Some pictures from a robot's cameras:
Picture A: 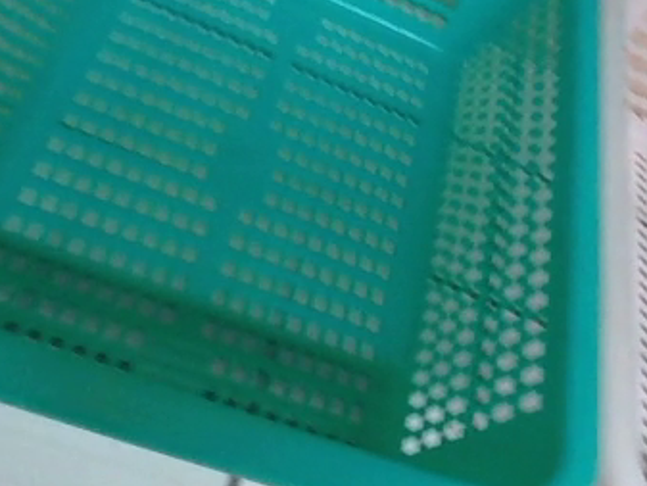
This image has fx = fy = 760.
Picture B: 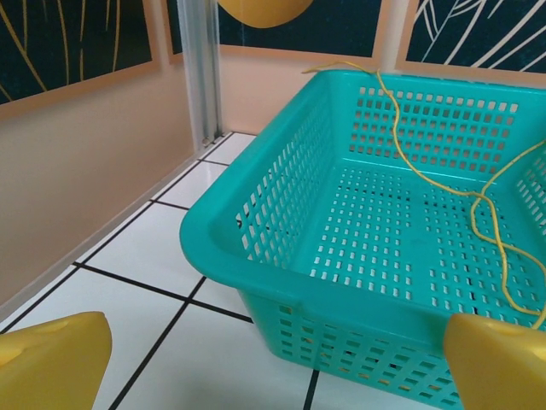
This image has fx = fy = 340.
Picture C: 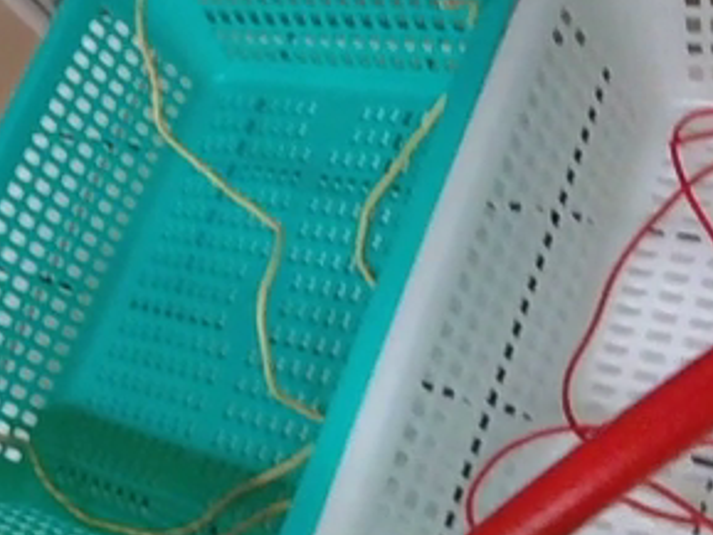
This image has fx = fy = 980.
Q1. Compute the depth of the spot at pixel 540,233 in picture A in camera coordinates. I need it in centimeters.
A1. Approx. 30.5 cm

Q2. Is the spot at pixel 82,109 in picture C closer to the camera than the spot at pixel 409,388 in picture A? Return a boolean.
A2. False

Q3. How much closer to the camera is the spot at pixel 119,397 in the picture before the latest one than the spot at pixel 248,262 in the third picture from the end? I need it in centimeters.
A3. 16.1 cm

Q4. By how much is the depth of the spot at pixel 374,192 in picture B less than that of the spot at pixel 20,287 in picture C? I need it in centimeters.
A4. 15.3 cm

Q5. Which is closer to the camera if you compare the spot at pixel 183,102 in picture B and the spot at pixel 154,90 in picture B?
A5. The spot at pixel 154,90 in picture B

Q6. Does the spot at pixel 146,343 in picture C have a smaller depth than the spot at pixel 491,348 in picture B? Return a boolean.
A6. False

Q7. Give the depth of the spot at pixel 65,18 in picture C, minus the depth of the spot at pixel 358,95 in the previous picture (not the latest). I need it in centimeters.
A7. 13.7 cm

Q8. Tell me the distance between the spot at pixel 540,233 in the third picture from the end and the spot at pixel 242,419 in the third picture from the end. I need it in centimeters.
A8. Approx. 15.9 cm

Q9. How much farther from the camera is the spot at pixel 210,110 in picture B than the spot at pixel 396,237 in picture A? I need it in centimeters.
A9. 14.3 cm

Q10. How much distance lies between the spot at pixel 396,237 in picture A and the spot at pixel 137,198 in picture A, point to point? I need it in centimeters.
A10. Approx. 12.8 cm

